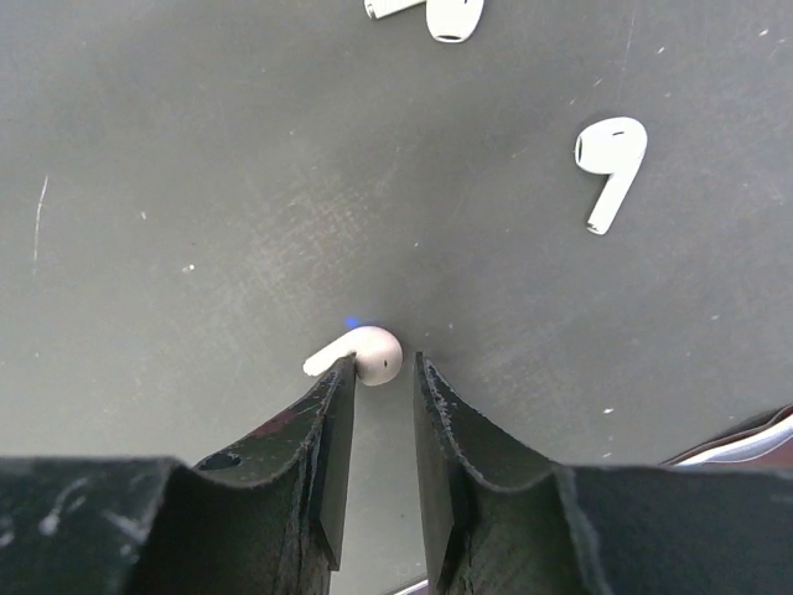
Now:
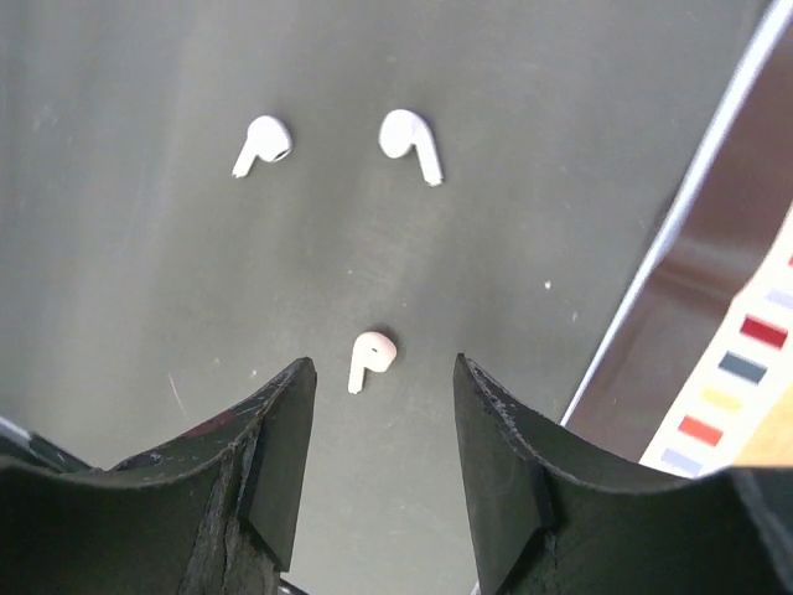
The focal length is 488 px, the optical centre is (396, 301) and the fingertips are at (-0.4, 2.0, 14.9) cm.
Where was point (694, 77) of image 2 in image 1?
out of view
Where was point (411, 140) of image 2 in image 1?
[614, 170]
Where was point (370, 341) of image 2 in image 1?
[374, 337]
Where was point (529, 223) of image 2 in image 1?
[642, 343]
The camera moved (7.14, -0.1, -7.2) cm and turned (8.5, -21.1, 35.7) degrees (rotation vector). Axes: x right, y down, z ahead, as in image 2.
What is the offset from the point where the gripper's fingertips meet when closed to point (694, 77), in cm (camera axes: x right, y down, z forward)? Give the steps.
Same point in image 1: out of view, so can't triangulate
Estimated depth ≈ 16.4 cm
Right of the camera ≈ 10.2 cm
Down from the camera ≈ -7.7 cm
From the fingertips = (right, down, depth) − fingertips = (10.2, -7.7, 16.4) − (-0.4, 2.0, 14.9) = (10.6, -9.7, 1.5) cm
Is that point where the fingertips would close? no
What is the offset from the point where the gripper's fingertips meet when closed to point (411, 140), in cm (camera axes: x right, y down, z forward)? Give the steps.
Same point in image 1: (614, 170)
Lens distortion: small
Without the rotation = (614, 170) rotated by (-8.5, 21.1, -35.7) degrees = (719, 43)
Parallax in x = 719 − 411 = 308 px
Pixels from centre = 719 − 396 = 323 px
Depth = (focal length × move right − pixels from centre × move ahead) ÷ parallax = (488 × 7.14 − 323 × (-7.2)) ÷ 308 = (3484.32 − (-2325.6)) ÷ 308 = 5809.92 ÷ 308 = 18.9 cm
Right of the camera = (x − centre x) × depth ÷ focal length = (411 − 396) × 18.9 ÷ 488 = 0.6 cm
Down from the camera = (y − centre y) × depth ÷ focal length = (140 − 301) × 18.9 ÷ 488 = -6.2 cm
From the fingertips = (right, down, depth) − fingertips = (0.6, -6.2, 18.9) − (-0.4, 2.0, 14.9) = (1.0, -8.2, 4.0) cm
Is that point where the fingertips would close? no
